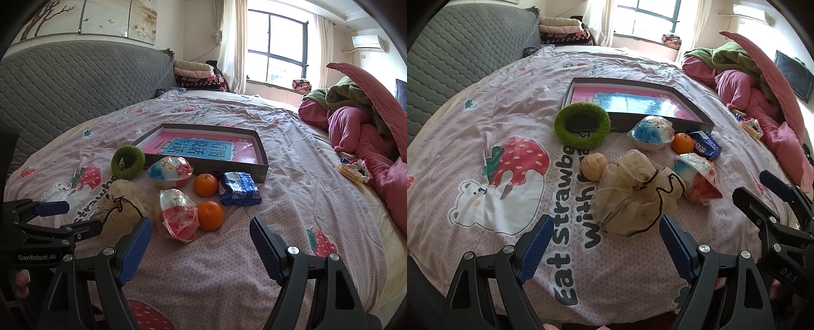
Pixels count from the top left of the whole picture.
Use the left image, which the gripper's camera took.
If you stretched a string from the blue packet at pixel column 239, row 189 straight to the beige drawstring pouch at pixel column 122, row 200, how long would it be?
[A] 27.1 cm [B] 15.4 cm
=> [B]
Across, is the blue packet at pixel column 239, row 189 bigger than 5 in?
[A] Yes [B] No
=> [B]
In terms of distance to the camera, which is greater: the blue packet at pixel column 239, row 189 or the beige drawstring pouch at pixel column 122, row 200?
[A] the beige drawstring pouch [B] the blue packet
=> [B]
